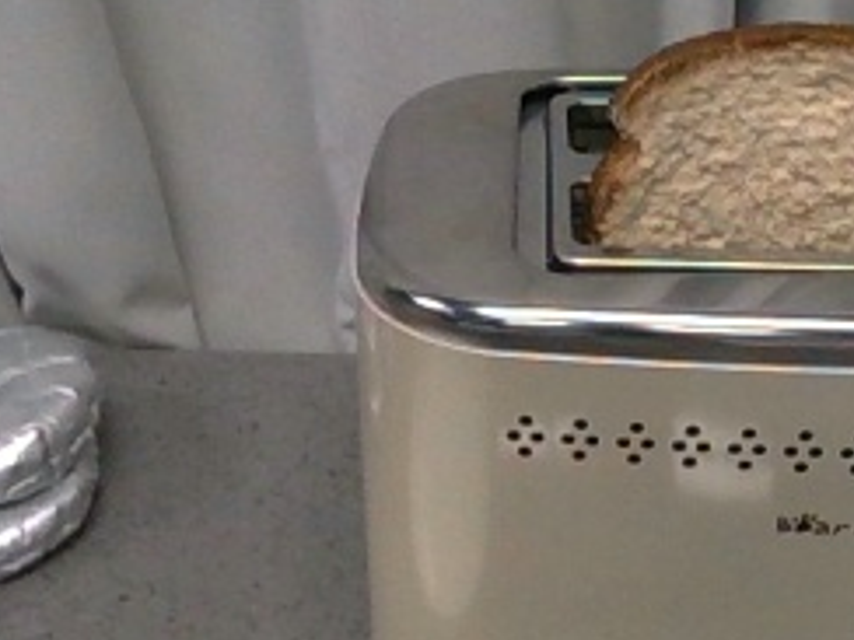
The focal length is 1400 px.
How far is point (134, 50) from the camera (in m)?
0.594
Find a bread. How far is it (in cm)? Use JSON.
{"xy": [792, 145], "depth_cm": 34.2}
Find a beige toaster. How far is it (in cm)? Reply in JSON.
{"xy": [852, 477], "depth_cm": 33.7}
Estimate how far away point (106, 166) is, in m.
0.592
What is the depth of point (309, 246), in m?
0.623
